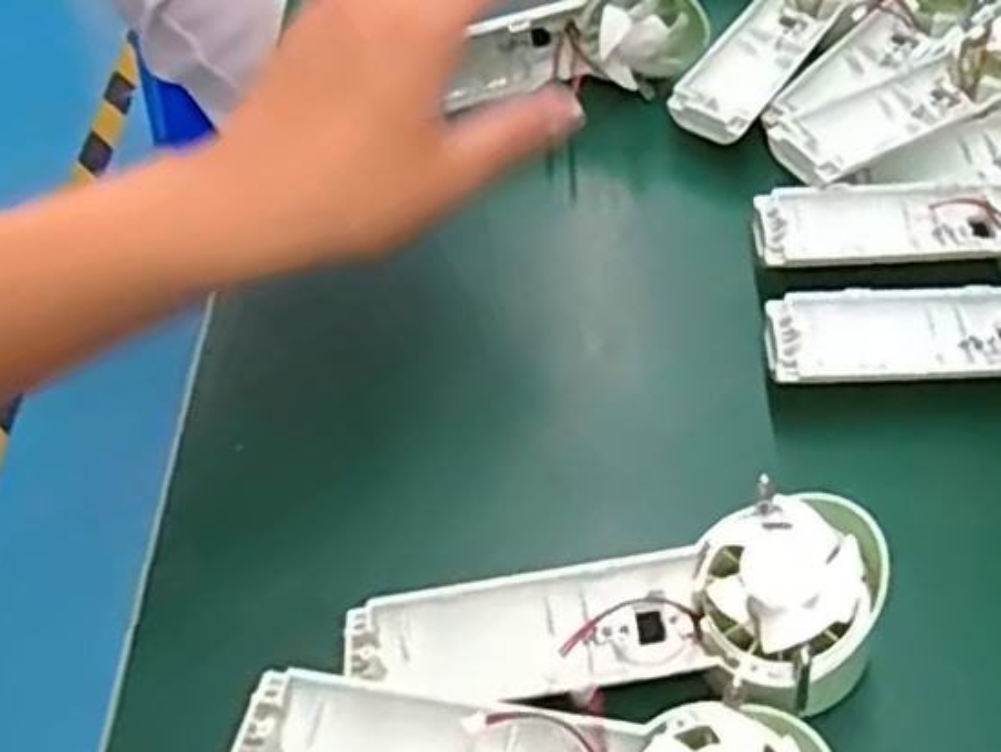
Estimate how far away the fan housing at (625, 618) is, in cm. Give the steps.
Edges: (346, 615), (870, 639)
Real size ≈ 16.9 cm
Size in pixels = √((870 - 346)² + (639 - 615)²) = 525 px
Focal length ≈ 1140 px
Distance = focal length · real size / size in pixels = 1140 · 16.9 / 525 = 36.7 cm
